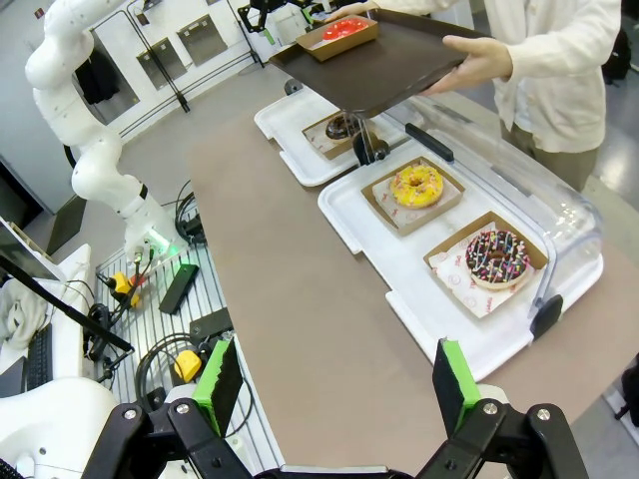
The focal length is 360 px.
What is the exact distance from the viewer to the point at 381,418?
435 millimetres

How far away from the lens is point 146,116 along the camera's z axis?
3.825 m

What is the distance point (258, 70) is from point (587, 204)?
161.21 inches

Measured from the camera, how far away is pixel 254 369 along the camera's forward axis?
21.43 inches

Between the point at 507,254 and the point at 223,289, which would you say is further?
the point at 223,289

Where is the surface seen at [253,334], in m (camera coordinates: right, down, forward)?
(-0.112, 0.144, 0.586)

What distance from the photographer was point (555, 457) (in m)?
0.065

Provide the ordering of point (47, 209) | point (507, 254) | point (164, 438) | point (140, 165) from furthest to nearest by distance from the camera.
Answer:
point (47, 209) > point (140, 165) > point (507, 254) > point (164, 438)

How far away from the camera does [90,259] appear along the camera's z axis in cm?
110.1

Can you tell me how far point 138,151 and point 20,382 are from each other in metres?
3.275

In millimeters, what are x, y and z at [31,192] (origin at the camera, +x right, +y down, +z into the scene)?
(-3464, -674, 3324)

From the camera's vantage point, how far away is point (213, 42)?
360.5 cm

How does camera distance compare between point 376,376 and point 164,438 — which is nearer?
point 164,438

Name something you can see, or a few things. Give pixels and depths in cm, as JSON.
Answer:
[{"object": "chocolate donut", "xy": [339, 126], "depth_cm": 82.3}]

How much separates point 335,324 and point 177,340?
447 mm

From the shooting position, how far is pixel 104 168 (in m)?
0.812

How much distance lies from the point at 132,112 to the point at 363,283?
13.943ft

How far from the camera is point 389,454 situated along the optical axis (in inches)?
15.81
